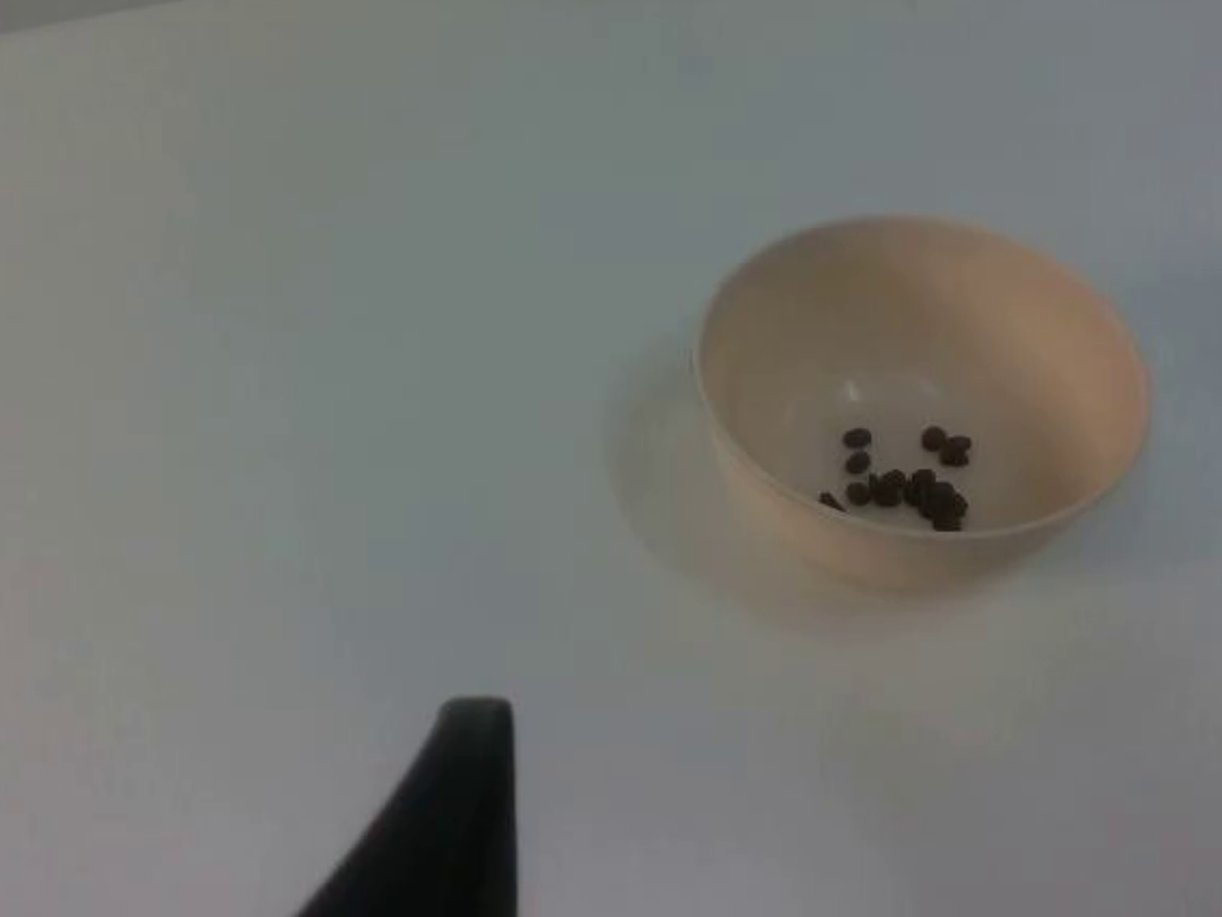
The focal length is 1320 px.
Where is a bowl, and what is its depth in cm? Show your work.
Location: (1025, 345)
Edges: (717, 451), (1134, 344)
Span in the image = √((1134 − 717)² + (451 − 344)²) = 431 px
True span ≈ 14.5 cm
Distance from the camera = focal length × true span ÷ span in the image = 1320 × 14.5 ÷ 431 = 44.4 cm
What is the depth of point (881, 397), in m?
0.51
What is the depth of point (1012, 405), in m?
0.50
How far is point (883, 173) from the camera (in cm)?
60.7
